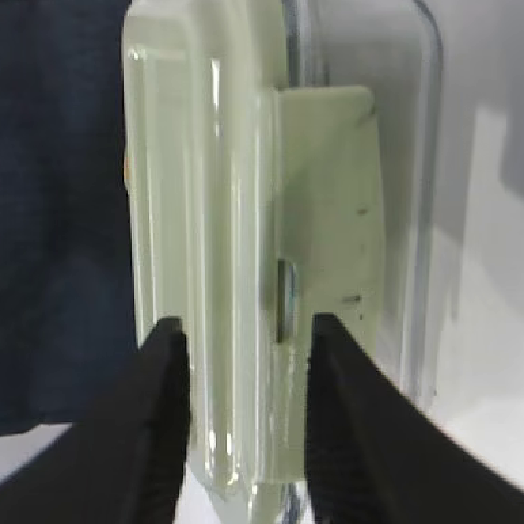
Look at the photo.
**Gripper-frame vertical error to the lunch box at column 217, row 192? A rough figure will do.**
2cm up

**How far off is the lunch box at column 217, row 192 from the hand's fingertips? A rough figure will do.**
Approx. 4cm

